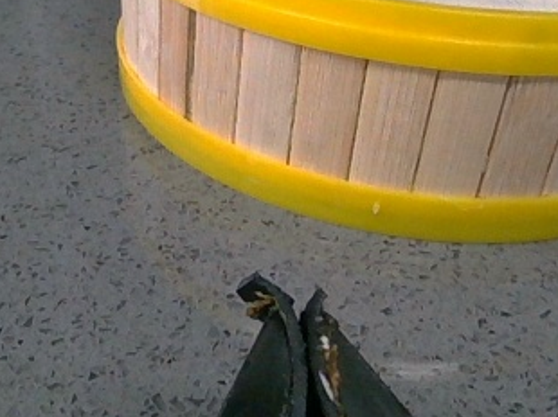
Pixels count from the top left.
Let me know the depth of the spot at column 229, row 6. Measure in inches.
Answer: approximately 7.5 in
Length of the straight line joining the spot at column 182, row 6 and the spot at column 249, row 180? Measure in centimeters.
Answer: approximately 5.5 cm
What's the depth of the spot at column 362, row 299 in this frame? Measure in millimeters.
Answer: approximately 189 mm
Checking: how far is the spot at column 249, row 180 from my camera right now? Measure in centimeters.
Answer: approximately 21.7 cm
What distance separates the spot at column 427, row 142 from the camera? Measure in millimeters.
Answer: approximately 193 mm
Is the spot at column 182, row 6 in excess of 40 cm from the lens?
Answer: no
